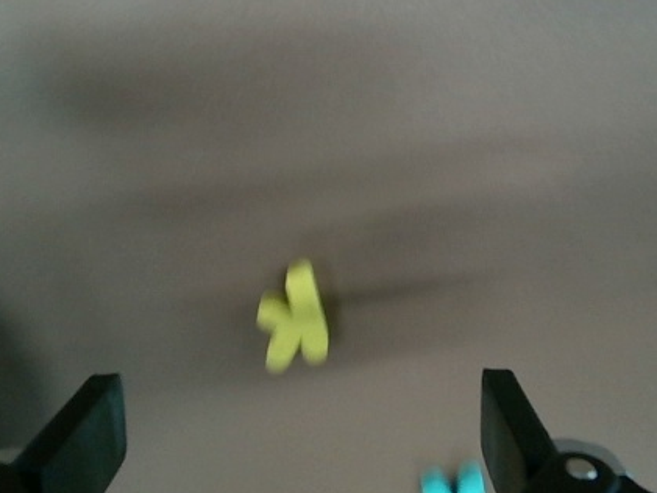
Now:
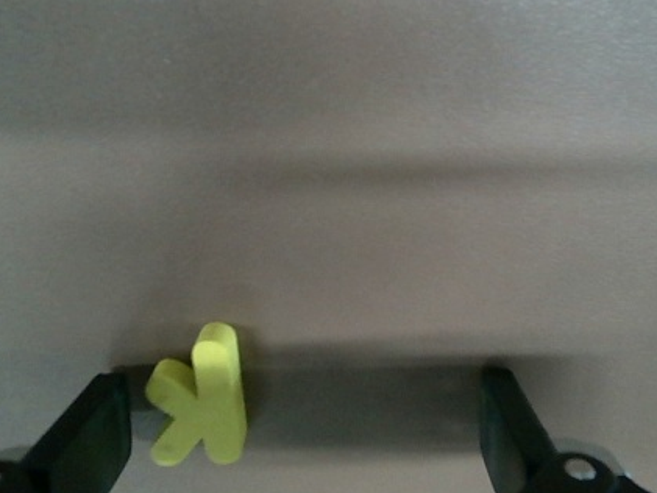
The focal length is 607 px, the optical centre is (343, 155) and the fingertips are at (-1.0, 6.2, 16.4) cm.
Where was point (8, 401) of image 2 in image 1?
[159, 335]
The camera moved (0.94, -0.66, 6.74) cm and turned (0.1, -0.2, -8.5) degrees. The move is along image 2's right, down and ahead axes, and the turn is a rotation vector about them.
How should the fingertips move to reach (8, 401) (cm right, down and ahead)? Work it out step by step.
Same point in image 1: (159, 335)
Lens distortion: small
With the camera's turn undone = (159, 335) rotated by (-0.1, 0.2, 8.5) degrees = (137, 307)
Disparity in x = 137 - 8 = 129 px
Pixels from centre = 137 - 343 = -206 px
Depth = (focal length * move right - pixels from centre * move ahead) / disparity = (607 * 0.94 - (-206) * 6.74) / 129 = (570.58 - (-1388.44)) / 129 = 1959.02 / 129 = 15.2 cm
Right of the camera ≈ -8.5 cm
Down from the camera ≈ 6.3 cm
From the fingertips = (right, down, depth) - fingertips = (-8.5, 6.3, 15.2) - (-1.0, 6.2, 16.4) = (-7.5, 0.1, -1.2) cm
Between the fingers? no
